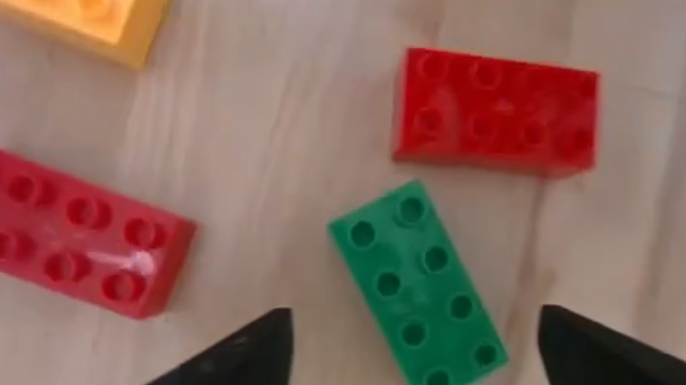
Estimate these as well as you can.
[request] What would it take, sideways and vertically, for the arm to point at the yellow block near x=77, y=13? Round it. Reply in plain English.
[reply] Correction is 4 in left and 3 in up.
[request] you're the gripper. is the green block near x=420, y=292 less than 2 in from your fingertips?
[reply] Yep.
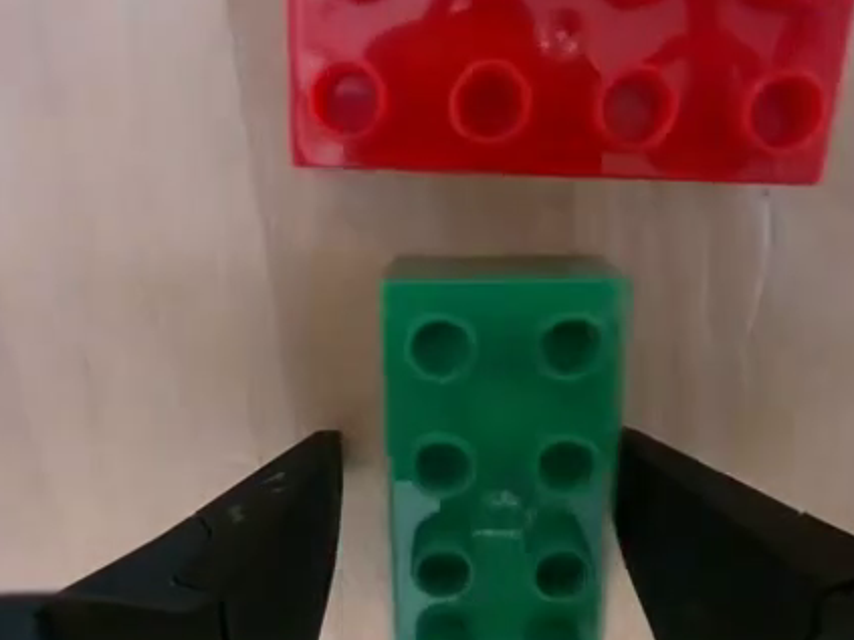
[request] What would it take, sideways and vertically, for the arm to point at the red block near x=574, y=79? Round it. Reply in plain English.
[reply] Correction is 0 in right and 2 in up.
[request] you're the gripper. is the green block near x=503, y=473 less than 2 in from your fingertips?
[reply] Yep.
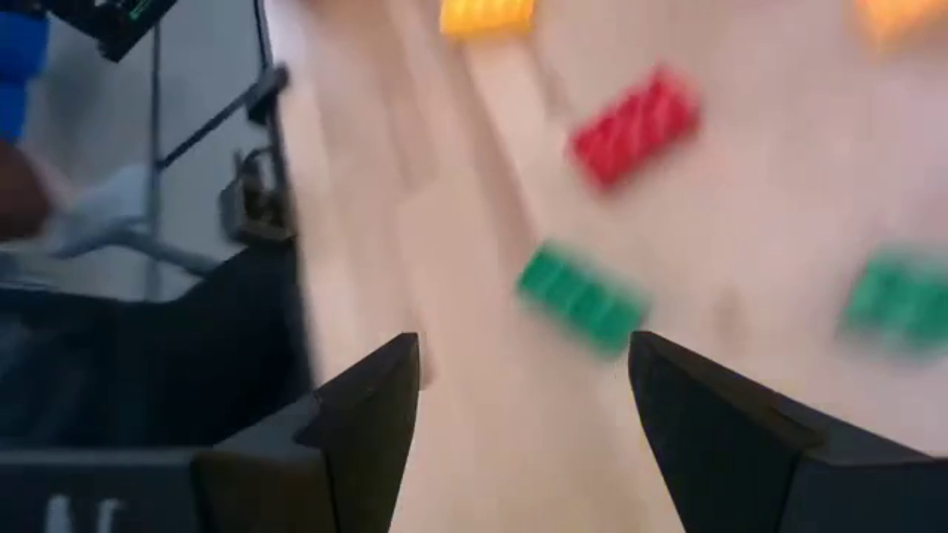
[request] you're the gripper. is the blocks near x=582, y=296 less than 2 in from your fingertips?
[reply] Nope.
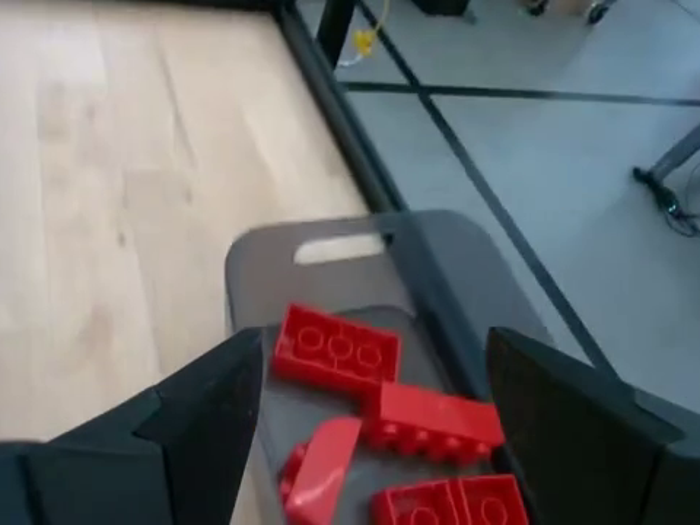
[request] you're the gripper. is the red studded bricks near x=336, y=347 less than 3.2 in from your fingertips?
[reply] Nope.
